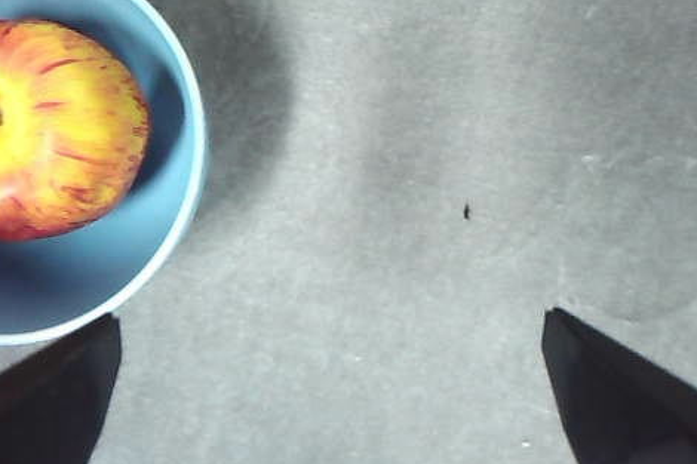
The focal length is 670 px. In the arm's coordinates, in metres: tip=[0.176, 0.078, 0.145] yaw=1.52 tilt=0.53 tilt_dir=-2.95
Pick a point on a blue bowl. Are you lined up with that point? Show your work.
Blue bowl: at (165, 248)
Spot straight below the gripper: (378, 301)
Offset right in the picture ≈ -0.059 m
Offset up in the picture ≈ 0.016 m
Picture right, in the arm's axes = (cos(yaw), sin(yaw)) = (cos(1.52), sin(1.52)) = (0.051, 0.999)
Picture up, in the arm's axes = (-sin(yaw), cos(yaw)) = (-0.999, 0.051)
Move = offset right × picture right + offset up × picture up = -0.059 × (0.051, 0.999) + 0.016 × (-0.999, 0.051) = (-0.019, -0.058) m
Goal = tip + move = (0.176, 0.078) + (-0.019, -0.058) = (0.157, 0.020) m
Distance to move = √((-0.019)² + (-0.058)²) = 0.061 m
Lined up (within 0.02 m)? 0.061 ≥ 0.02, so no
